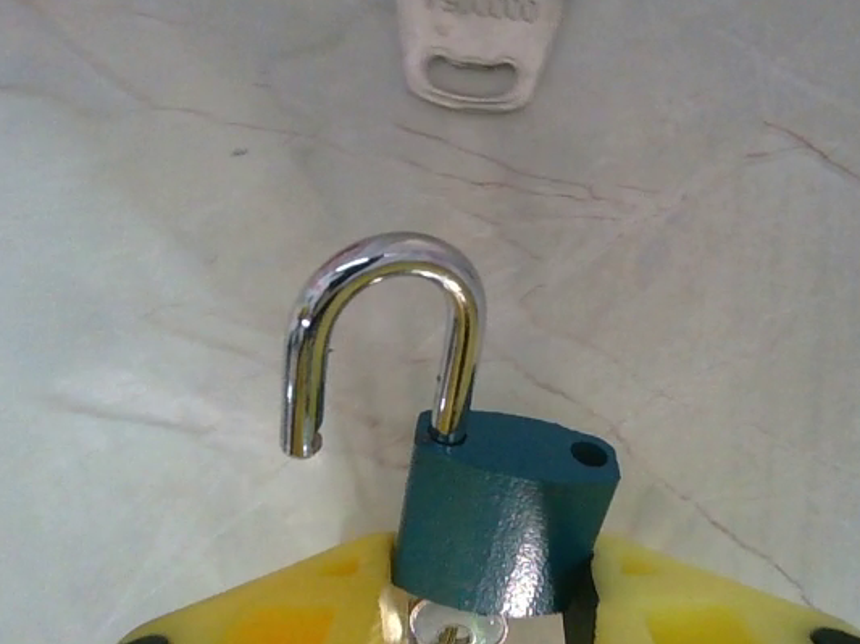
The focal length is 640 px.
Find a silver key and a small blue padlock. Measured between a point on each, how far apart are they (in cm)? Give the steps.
Silver key: pixel (478, 5), depth ≈ 8.8 cm
Small blue padlock: pixel (507, 493), depth ≈ 7.3 cm
Difference in the image plane ≈ 6.4 cm
Depth difference = 8.8 - 7.3 = 1.5 cm
Straight-line distance = √(difference in the image plane² + depth difference²) = √(6.4² + 1.5²) = 6.6 cm
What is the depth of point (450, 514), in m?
0.07
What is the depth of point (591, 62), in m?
0.09
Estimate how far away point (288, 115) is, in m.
0.09
